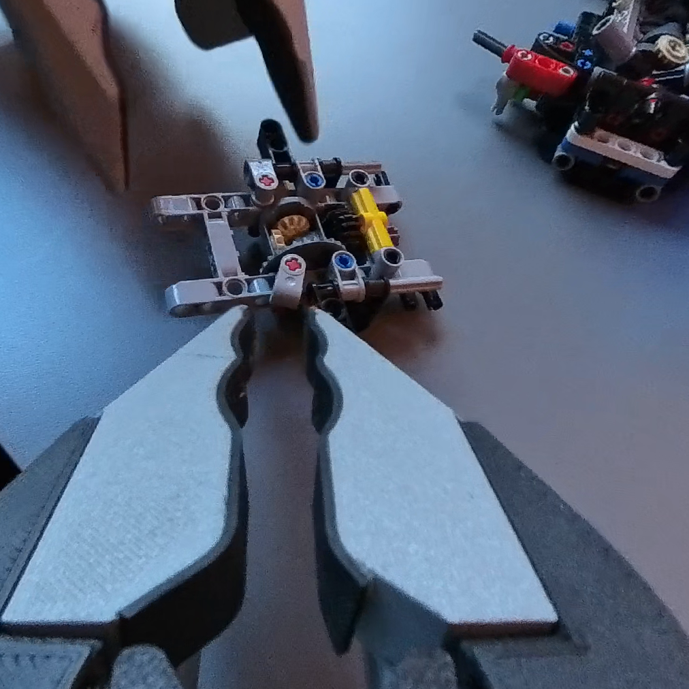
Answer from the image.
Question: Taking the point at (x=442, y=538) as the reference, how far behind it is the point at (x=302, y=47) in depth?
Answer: ~104 millimetres

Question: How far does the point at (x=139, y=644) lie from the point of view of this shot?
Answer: ~60 millimetres

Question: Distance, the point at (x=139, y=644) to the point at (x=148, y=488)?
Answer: ~23 millimetres

